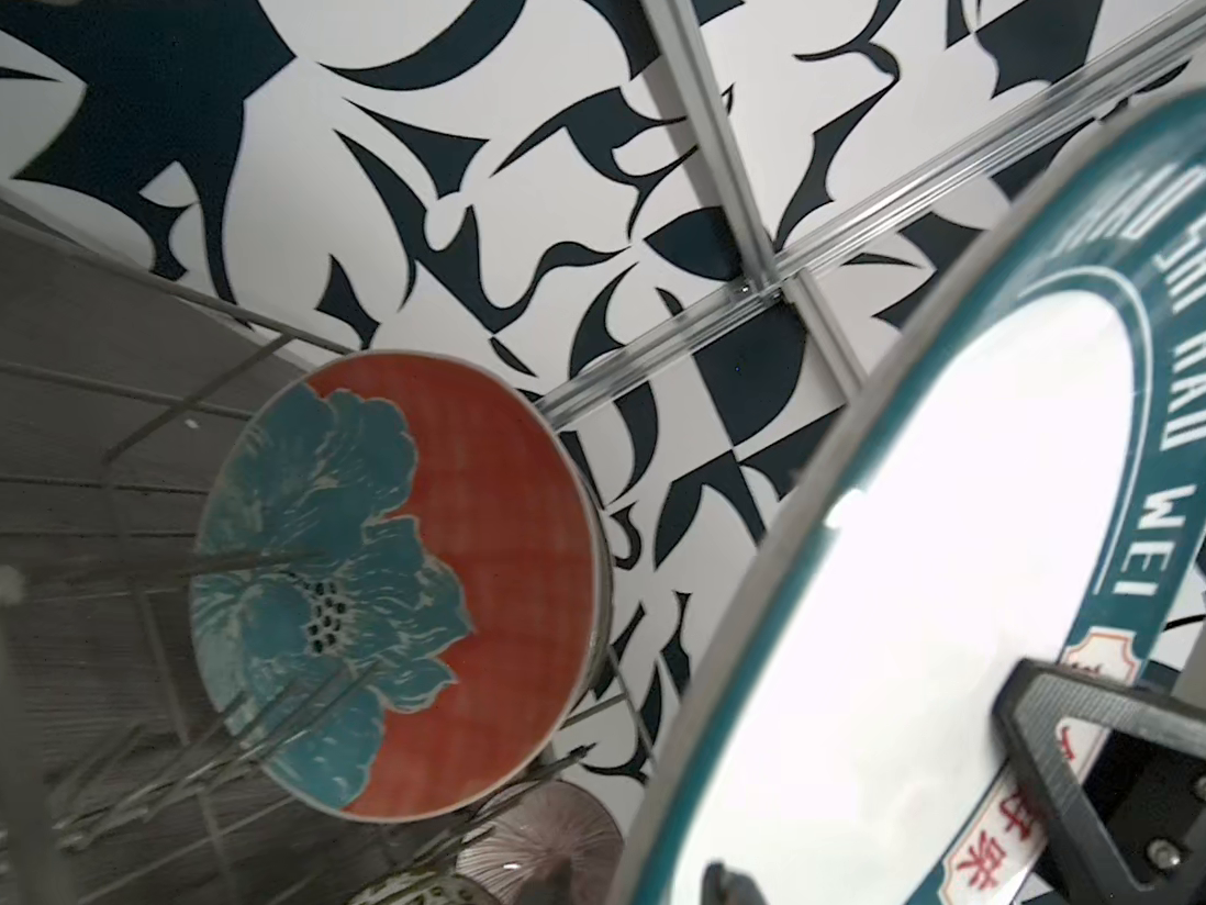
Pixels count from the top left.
**Question:** Which side should I shove the red-and-teal flower plate at [397, 589] from, left or right, so it slides out of the frame across the closer side edge?
**Answer:** right

**Question:** If the red-and-teal flower plate at [397, 589] gets towed away from the middle of the image, which side goes first, left or right?
**Answer:** left

